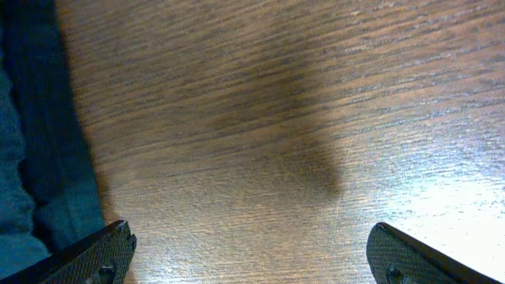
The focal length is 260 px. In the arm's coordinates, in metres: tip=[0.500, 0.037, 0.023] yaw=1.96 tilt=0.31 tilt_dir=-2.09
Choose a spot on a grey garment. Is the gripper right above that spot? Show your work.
Grey garment: at (24, 251)
Where the gripper would land: (262, 202)
Error right in the picture ≈ -0.150 m
Error up in the picture ≈ -0.045 m
Picture right, in the arm's axes = (cos(yaw), sin(yaw)) = (cos(1.96), sin(1.96)) = (-0.379, 0.925)
Picture up, in the arm's axes = (-sin(yaw), cos(yaw)) = (-0.925, -0.379)
Move = error right · picture right + error up · picture up = -0.150 · (-0.379, 0.925) + (-0.045) · (-0.925, -0.379) = (0.098, -0.122) m
Target = tip + move = (0.500, 0.037) + (0.098, -0.122) = (0.598, -0.085) m
Length of the move = √(0.098² + (-0.122)²) = 0.156 m
Lined up (within 0.02 m)? 0.156 ≥ 0.02, so no
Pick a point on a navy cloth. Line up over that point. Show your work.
Navy cloth: at (50, 206)
Where the gripper would land: (262, 202)
Error right in the picture ≈ -0.127 m
Error up in the picture ≈ -0.014 m
Picture right, in the arm's axes = (cos(yaw), sin(yaw)) = (cos(1.96), sin(1.96)) = (-0.379, 0.925)
Picture up, in the arm's axes = (-sin(yaw), cos(yaw)) = (-0.925, -0.379)
Move = error right · picture right + error up · picture up = -0.127 · (-0.379, 0.925) + (-0.014) · (-0.925, -0.379) = (0.061, -0.112) m
Target = tip + move = (0.500, 0.037) + (0.061, -0.112) = (0.561, -0.075) m
Length of the move = √(0.061² + (-0.112)²) = 0.128 m
Lined up already (within 0.02 m)? 0.128 ≥ 0.02, so no
